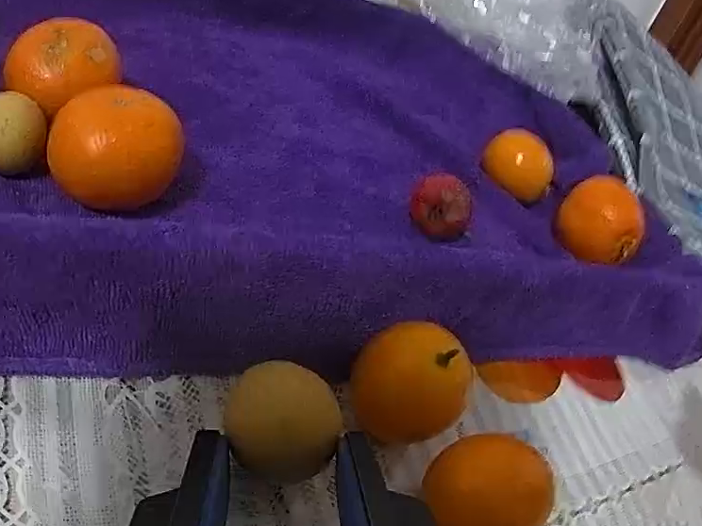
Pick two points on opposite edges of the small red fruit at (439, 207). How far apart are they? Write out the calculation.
Physical size ~ 2.4 cm
Opposite edges: (409, 207), (472, 207)
Size in the image = 472 - 409 = 63 px
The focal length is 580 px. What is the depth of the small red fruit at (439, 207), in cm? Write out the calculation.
Distance = focal length * physical size / size in the image = 580 * 2.4 / 63 = 22.1 cm
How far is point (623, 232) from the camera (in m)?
0.22
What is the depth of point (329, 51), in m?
0.29
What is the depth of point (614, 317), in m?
0.20
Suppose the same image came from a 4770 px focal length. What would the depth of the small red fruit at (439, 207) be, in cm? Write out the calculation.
Distance = focal length * physical size / size in the image = 4770 * 2.4 / 63 = 181.7 cm
